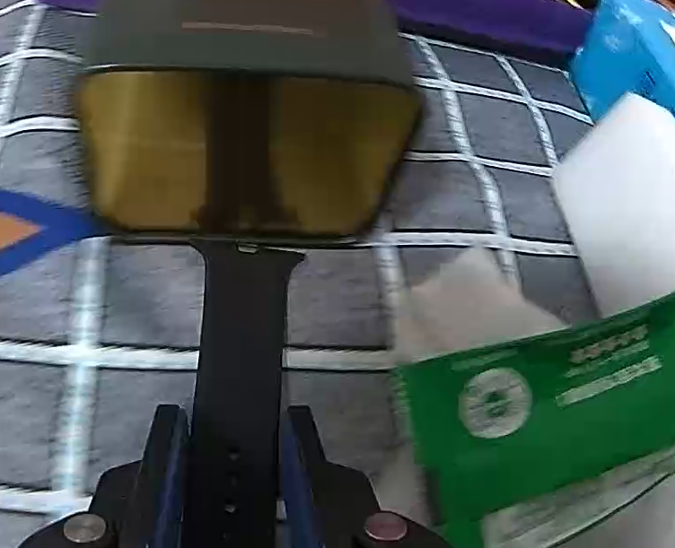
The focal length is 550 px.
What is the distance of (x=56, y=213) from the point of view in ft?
0.474

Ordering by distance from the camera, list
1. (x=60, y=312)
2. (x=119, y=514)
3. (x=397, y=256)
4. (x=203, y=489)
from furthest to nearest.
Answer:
(x=397, y=256)
(x=60, y=312)
(x=203, y=489)
(x=119, y=514)

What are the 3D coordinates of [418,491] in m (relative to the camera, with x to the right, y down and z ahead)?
(0.022, 0.053, 0.130)

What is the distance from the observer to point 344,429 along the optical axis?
134 millimetres

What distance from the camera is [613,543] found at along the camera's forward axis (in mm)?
134

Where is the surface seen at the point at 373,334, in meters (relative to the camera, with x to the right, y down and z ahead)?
(0.010, 0.017, 0.150)

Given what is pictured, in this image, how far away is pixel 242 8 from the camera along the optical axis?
116mm

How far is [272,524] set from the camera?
0.105 meters

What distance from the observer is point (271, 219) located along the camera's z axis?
0.150 m

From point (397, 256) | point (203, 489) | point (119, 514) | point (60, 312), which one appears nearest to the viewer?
point (119, 514)

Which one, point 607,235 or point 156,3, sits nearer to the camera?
point 156,3

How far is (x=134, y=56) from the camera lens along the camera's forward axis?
0.334 feet

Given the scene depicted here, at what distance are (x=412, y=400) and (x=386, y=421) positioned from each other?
12 millimetres

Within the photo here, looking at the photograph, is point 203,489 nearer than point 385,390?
Yes

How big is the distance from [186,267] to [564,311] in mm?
121

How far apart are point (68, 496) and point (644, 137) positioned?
0.634ft

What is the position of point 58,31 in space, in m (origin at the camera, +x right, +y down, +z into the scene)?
(-0.107, -0.099, 0.185)

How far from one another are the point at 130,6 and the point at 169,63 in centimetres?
2.5

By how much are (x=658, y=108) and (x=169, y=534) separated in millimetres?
187

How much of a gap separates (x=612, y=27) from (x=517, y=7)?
4.6 centimetres

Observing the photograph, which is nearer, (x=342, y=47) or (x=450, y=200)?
(x=342, y=47)

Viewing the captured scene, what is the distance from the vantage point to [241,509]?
10.5 cm

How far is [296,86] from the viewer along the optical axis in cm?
11.1
